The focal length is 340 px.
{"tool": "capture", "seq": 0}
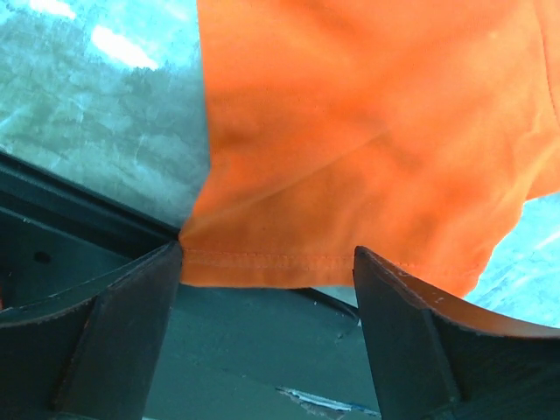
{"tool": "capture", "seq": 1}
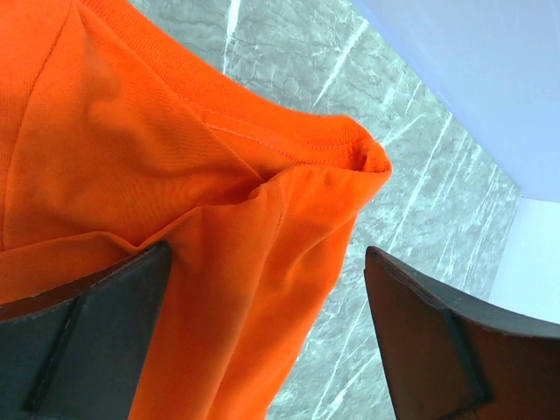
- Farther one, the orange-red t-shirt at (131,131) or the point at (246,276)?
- The point at (246,276).
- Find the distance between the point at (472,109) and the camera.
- 30.0 centimeters.
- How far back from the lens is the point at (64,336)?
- 7.8 centimeters.
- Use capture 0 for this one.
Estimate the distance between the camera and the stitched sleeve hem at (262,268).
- 16.4 centimeters.
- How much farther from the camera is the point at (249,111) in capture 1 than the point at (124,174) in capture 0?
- 2.8 centimeters.
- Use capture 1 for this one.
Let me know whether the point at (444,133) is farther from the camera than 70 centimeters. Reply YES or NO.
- NO.
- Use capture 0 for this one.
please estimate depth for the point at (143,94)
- 12.0 centimeters.
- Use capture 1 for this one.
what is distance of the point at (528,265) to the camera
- 54.0 centimeters.
